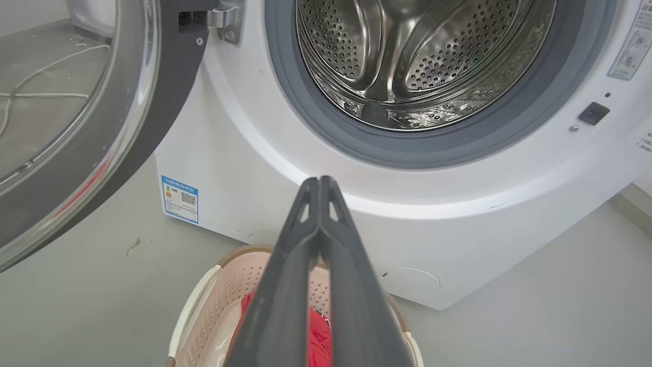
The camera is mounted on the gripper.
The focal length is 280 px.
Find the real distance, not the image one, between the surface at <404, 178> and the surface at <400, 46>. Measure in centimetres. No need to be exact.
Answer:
About 40 centimetres.
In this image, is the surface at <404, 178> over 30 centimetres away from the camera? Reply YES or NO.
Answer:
YES.
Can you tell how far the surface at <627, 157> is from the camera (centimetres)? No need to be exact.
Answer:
About 30 centimetres.
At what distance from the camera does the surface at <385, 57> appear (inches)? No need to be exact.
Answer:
About 26 inches.
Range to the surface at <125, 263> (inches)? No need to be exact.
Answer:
About 20 inches.
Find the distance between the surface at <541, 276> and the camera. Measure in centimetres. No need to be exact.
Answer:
About 80 centimetres.
